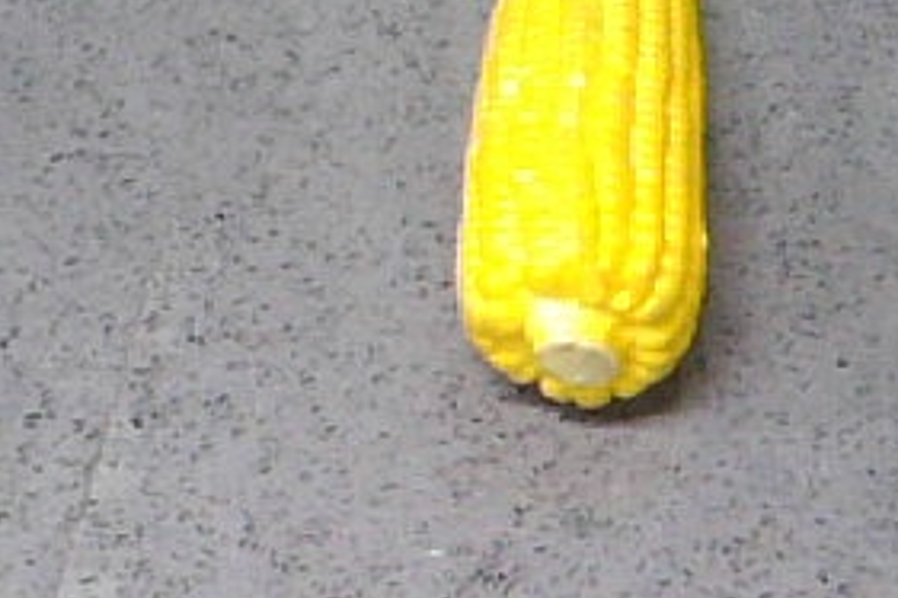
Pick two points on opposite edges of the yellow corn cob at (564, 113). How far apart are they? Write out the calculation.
True size: about 4.9 cm
Edges: (474, 113), (701, 113)
Size in the image = 701 - 474 = 227 px
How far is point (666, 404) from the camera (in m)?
0.336
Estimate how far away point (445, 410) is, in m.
0.336
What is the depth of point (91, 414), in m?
0.336
